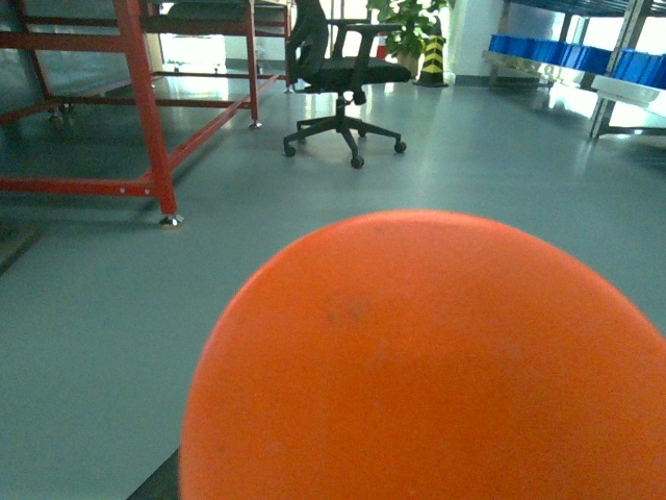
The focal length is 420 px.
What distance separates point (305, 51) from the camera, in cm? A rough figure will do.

about 192 centimeters

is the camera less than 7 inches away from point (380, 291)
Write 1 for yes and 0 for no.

1

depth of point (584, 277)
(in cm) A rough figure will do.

about 8 centimeters

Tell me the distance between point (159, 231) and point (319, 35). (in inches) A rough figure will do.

about 44 inches

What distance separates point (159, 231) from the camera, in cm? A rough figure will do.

about 140 centimeters

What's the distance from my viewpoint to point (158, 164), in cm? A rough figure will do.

about 132 centimeters

